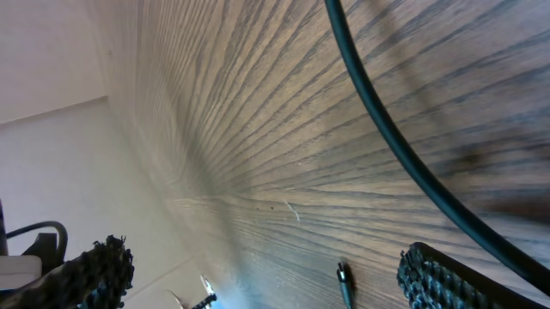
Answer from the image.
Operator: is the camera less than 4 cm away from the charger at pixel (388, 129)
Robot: No
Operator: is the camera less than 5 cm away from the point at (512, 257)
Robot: No
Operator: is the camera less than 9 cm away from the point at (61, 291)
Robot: Yes
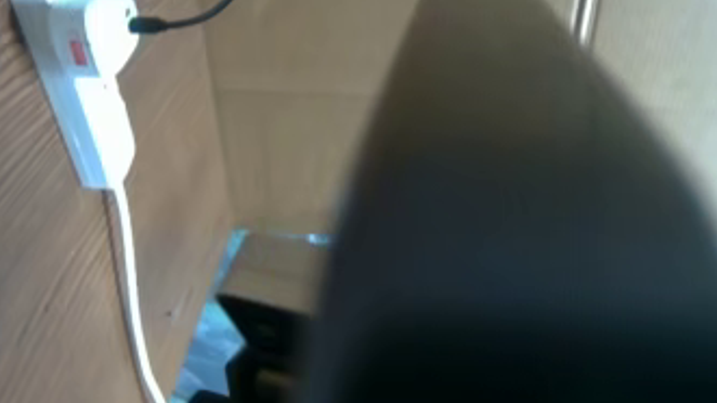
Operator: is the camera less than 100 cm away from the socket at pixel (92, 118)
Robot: Yes
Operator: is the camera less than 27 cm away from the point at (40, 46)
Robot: No
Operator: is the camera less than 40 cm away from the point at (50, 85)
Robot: No
